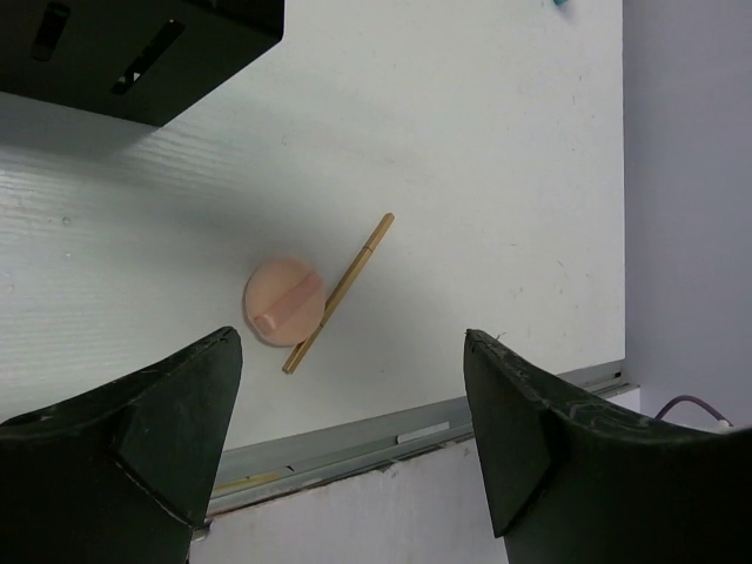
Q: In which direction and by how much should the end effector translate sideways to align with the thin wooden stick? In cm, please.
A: Left by 1.6 cm.
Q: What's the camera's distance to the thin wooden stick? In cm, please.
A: 34.1 cm.
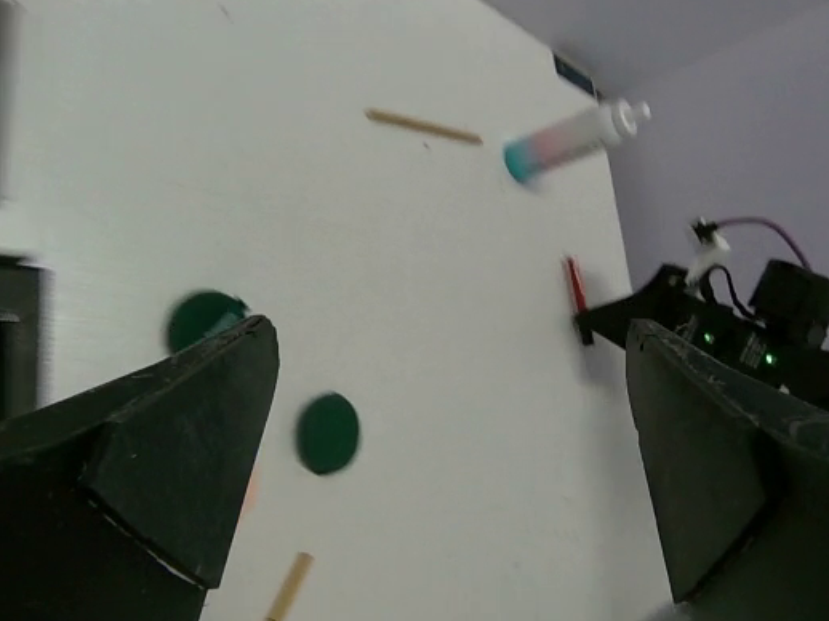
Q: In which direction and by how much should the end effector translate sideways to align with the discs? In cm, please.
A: Left by 9.1 cm.
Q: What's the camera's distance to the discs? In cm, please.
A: 41.6 cm.
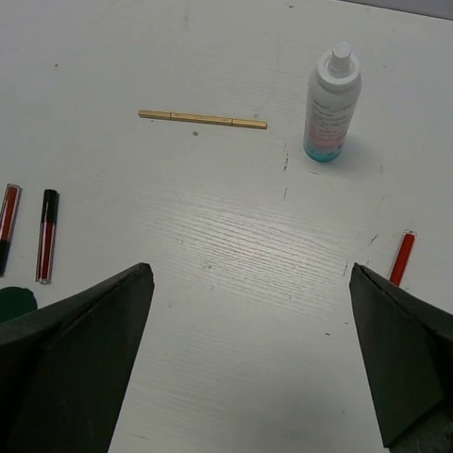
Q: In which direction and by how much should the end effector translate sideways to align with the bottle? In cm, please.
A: Right by 5.9 cm.
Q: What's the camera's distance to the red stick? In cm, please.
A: 37.9 cm.
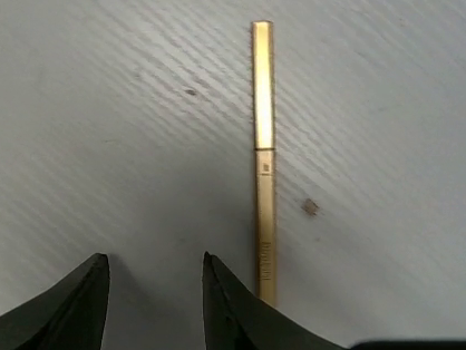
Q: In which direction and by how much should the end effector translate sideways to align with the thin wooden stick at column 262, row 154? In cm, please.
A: Right by 3.5 cm.
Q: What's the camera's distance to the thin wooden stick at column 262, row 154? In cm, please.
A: 14.3 cm.
